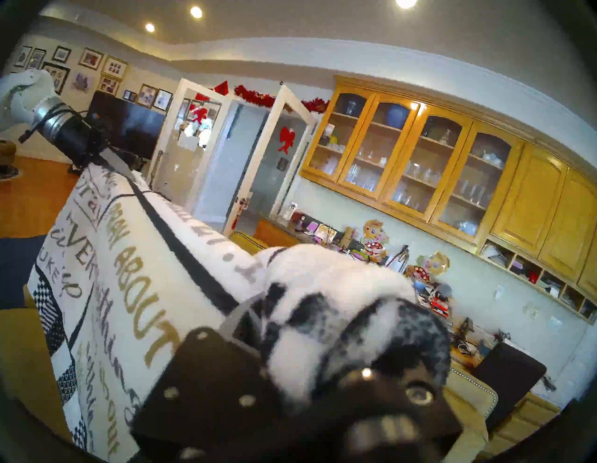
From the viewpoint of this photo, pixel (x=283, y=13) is 183 centimeters away.
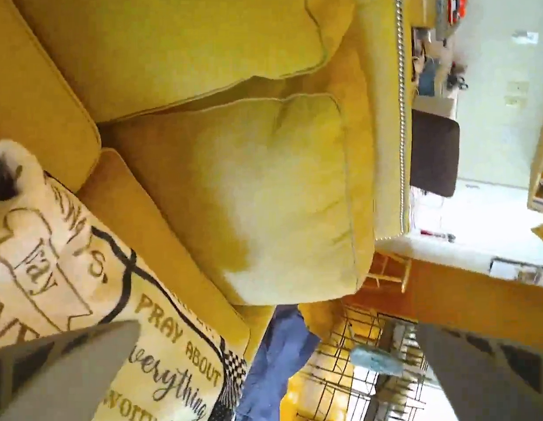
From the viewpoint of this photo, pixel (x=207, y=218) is 72 centimeters away.
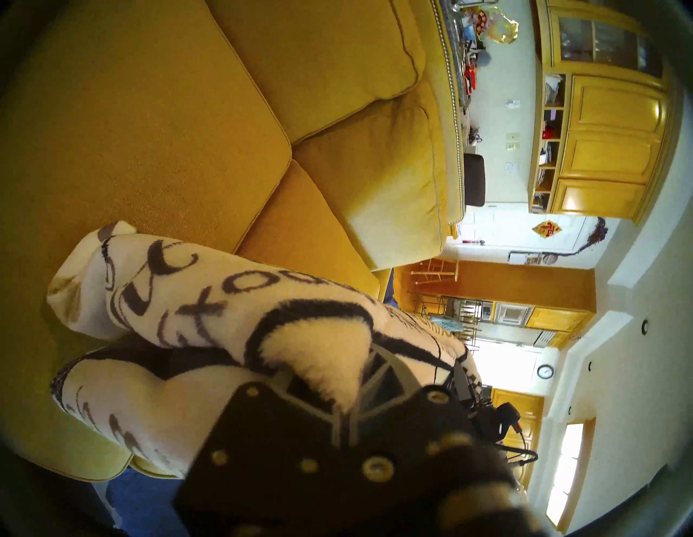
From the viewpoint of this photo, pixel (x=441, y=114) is 73 centimeters away.
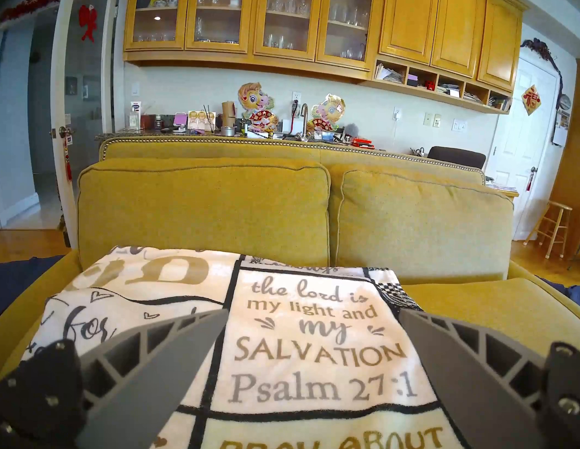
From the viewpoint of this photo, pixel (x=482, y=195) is 75 centimeters away.
